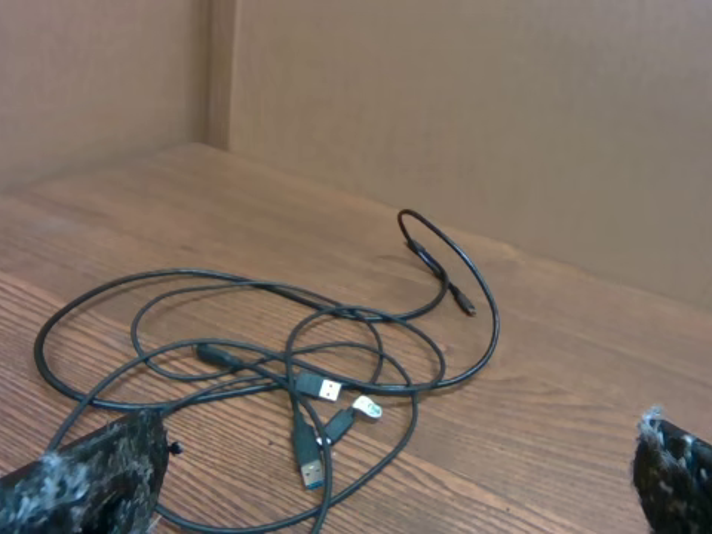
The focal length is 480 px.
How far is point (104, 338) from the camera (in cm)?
33.9
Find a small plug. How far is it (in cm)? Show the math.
Position in the image: (312, 384)
Edges: (296, 379), (338, 393)
Span in the image = √((338 − 296)² + (393 − 379)²) = 44 px
True span ≈ 3.1 cm
Distance from the camera = focal length × true span / span in the image = 480 × 3.1 / 44 = 33.8 cm
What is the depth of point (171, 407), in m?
0.30
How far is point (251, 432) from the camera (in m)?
0.30
